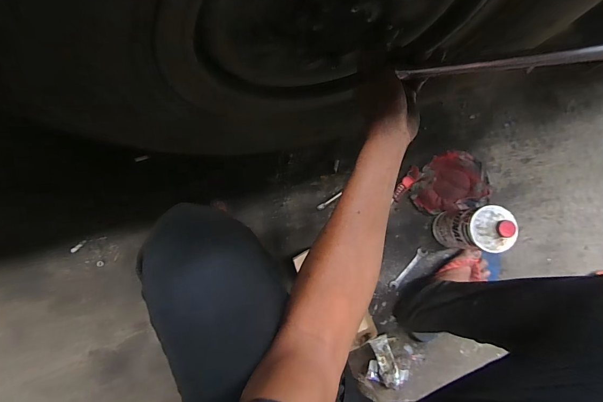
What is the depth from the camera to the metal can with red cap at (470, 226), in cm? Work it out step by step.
Opposite edges: (431, 223), (518, 234)
True size across the view ≈ 17.8 cm
Apparent size = √((518 - 431)² + (234 - 223)²) = 88 px
Focal length ≈ 330 px
Depth = focal length × true size / apparent size = 330 × 17.8 / 88 = 66.8 cm
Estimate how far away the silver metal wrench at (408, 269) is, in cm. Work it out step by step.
Opposite edges: (424, 250), (390, 288)
True size across the view ≈ 12.0 cm
Apparent size = √((424 - 390)² + (288 - 250)²) = 51 px
Depth = focal length × true size / apparent size = 330 × 12.0 / 51 = 77.6 cm
